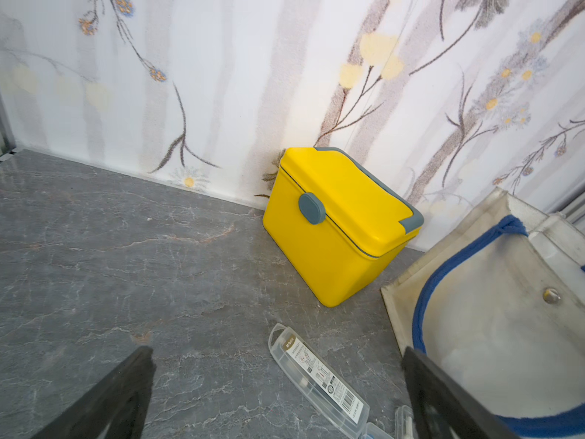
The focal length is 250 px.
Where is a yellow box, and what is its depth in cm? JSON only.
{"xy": [339, 223], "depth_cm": 32.5}
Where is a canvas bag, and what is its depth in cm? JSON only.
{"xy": [533, 355], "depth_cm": 21.7}
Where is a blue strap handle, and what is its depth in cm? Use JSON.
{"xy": [553, 423], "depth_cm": 18.9}
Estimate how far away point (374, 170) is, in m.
0.532
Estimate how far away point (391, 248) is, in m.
0.322
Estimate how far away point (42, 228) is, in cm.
31.9
